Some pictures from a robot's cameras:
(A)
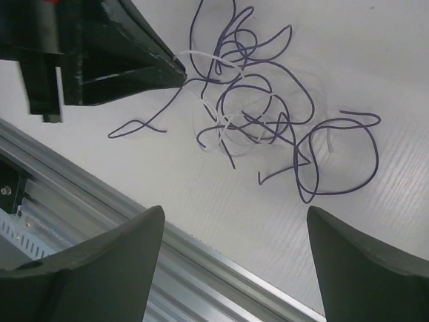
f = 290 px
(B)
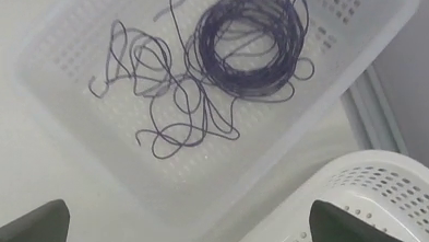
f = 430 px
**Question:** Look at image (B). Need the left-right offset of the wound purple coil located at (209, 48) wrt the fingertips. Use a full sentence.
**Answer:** Taken left-right from the claw, the wound purple coil located at (209, 48) is located 2.6 centimeters right.

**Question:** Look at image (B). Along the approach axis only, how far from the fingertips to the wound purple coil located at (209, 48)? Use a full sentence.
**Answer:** Ignoring sideways offset, the wound purple coil located at (209, 48) is ahead of the fingertips along the gripper's pointing direction by 34.4 centimeters.

